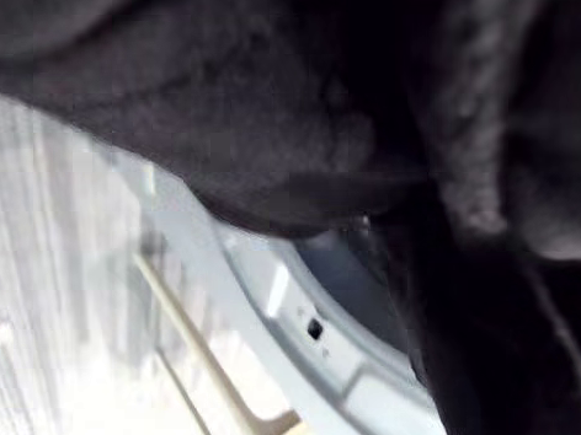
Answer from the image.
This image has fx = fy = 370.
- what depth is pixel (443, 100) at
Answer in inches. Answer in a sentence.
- The image puts pixel (443, 100) at a depth of 2.4 in.
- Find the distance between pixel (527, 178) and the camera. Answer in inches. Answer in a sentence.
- The estimated depth of pixel (527, 178) from the camera is 2.4 in.
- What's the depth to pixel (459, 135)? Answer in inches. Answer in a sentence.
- Seen from the camera, pixel (459, 135) lies at a depth of 2.4 in.
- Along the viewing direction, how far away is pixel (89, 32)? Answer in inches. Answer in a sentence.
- The z-distance from the camera to pixel (89, 32) is 2.5 in.
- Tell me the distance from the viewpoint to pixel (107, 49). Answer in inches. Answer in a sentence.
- Pixel (107, 49) sits 2.6 in from the camera.
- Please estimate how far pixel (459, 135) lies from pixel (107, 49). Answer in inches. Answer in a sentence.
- Pixel (107, 49) lies at a distance from pixel (459, 135) of about 2.4 in.
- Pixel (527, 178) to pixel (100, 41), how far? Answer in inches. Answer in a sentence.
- The direct distance between pixel (527, 178) and pixel (100, 41) works out to 2.9 in.
